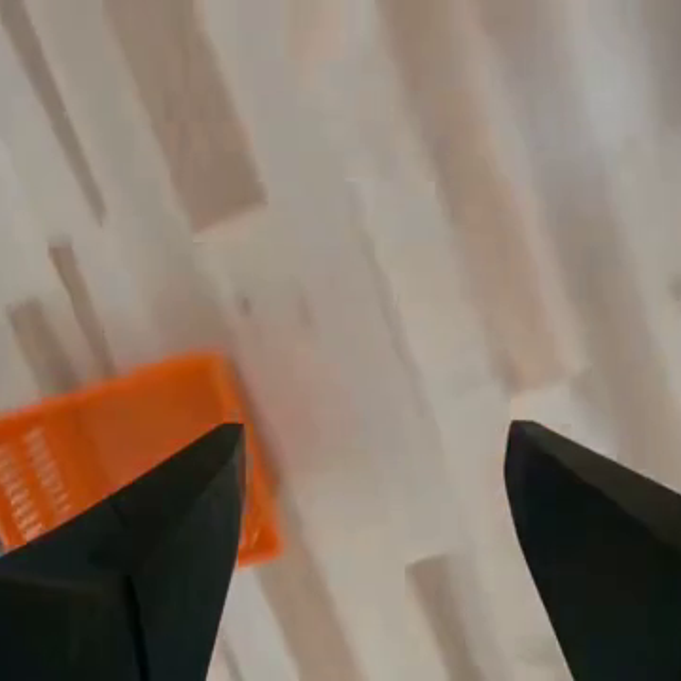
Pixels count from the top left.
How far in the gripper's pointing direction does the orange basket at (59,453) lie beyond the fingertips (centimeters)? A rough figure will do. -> 24 cm.
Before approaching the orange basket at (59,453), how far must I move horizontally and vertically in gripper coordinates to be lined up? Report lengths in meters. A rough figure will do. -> Go 0.18 m to the left and 0.14 m down.
